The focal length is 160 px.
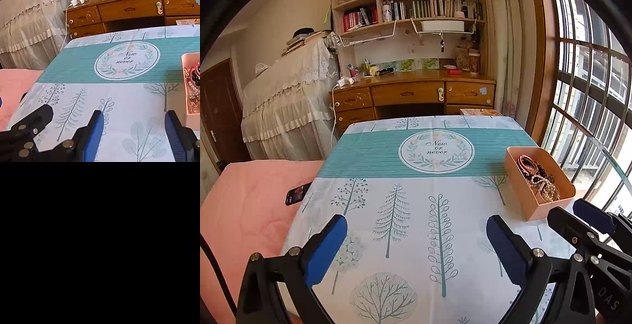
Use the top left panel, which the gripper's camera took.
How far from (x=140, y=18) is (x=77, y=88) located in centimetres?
86.2

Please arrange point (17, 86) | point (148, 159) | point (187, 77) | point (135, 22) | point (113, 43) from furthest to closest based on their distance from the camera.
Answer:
point (135, 22), point (17, 86), point (113, 43), point (187, 77), point (148, 159)

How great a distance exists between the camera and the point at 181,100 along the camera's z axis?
279 mm

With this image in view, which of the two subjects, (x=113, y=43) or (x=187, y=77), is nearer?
(x=187, y=77)

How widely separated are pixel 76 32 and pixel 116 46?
0.910 m

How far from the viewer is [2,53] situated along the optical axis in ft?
6.476

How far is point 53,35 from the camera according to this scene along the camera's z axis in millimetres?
1355

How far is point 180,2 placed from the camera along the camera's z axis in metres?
0.826

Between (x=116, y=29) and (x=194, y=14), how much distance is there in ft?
2.070

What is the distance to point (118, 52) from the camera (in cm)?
50.9

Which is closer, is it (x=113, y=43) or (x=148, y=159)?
(x=148, y=159)

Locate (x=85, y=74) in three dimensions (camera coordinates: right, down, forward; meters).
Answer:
(-0.045, -0.020, 0.475)

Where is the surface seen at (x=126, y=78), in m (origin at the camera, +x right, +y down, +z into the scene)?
(0.066, -0.006, 0.392)

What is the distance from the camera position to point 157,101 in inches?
11.82

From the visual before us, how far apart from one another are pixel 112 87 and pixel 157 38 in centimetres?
26.2

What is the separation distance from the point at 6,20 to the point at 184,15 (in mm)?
2024

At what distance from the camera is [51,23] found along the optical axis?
4.300 ft

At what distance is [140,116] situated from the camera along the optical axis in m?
0.290

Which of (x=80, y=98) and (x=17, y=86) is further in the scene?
(x=17, y=86)

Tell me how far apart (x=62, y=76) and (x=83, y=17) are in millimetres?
873

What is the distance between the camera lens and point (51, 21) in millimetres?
1312

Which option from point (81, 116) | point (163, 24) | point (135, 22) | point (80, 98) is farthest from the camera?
point (135, 22)

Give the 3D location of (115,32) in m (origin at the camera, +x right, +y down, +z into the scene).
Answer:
(0.064, -0.211, 0.653)
